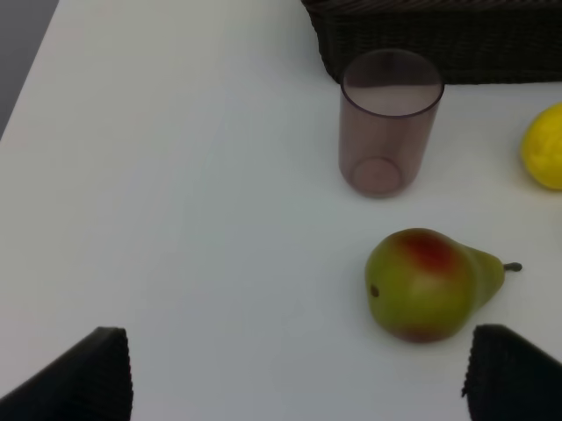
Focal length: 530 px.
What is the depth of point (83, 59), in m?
0.458
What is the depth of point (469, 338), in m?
0.317
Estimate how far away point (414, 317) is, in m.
0.278
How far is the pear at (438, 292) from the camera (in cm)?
27.8
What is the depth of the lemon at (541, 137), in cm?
34.8
